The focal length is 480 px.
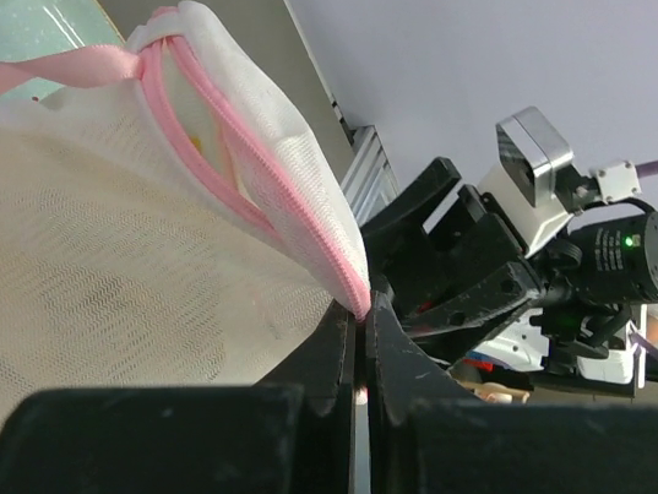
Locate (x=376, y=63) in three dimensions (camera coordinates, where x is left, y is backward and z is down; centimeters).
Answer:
(-6.9, -68.1, -26.4)

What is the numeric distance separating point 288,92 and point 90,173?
0.466 meters

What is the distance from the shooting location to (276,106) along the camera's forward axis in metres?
0.134

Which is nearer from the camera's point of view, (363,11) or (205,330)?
(205,330)

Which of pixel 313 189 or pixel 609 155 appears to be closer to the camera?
pixel 313 189

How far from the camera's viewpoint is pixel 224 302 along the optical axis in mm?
169

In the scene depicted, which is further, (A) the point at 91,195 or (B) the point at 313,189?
(A) the point at 91,195

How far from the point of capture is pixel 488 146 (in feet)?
2.368

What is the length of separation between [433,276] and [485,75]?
17.49 inches

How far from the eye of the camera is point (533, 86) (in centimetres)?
61.4

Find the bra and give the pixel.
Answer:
[210,141]

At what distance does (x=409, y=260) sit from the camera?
11.84 inches

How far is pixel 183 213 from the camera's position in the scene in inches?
6.58

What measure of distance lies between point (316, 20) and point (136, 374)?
1.995 feet

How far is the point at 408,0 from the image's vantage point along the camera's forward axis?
589 mm

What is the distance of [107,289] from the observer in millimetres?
167

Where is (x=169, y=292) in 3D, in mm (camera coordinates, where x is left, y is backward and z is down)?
(54, -168, 16)

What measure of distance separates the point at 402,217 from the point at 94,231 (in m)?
0.177
